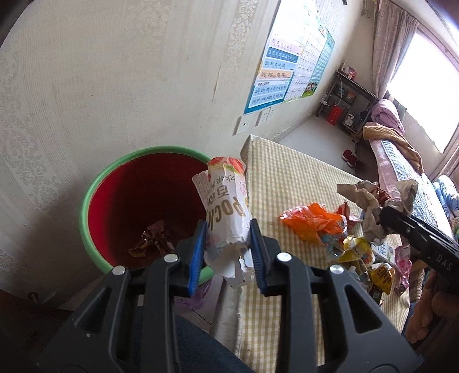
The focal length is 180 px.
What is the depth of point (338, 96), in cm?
189.0
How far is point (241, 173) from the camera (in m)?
0.151
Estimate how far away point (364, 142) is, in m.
1.585
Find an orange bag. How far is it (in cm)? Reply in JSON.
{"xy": [311, 222], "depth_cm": 26.1}
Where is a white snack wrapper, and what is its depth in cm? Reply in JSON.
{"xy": [220, 185], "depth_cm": 13.1}
